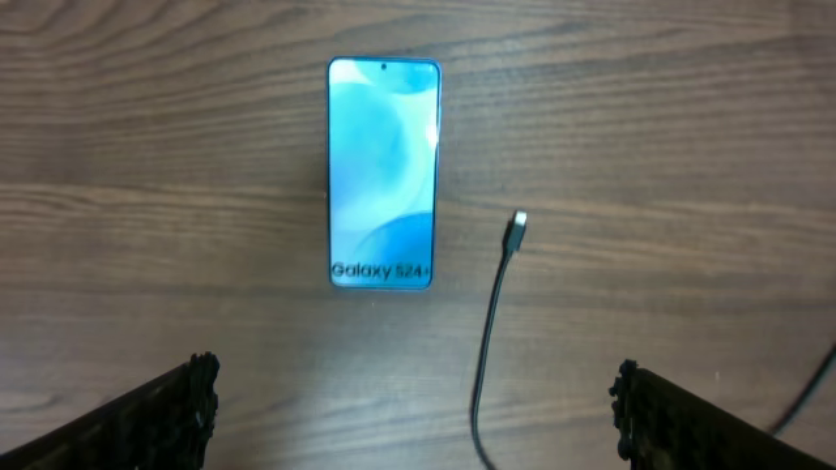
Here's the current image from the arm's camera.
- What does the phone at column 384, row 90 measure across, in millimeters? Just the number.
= 74
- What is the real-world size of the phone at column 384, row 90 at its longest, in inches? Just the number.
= 6.1
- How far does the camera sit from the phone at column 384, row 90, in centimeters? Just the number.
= 27.8
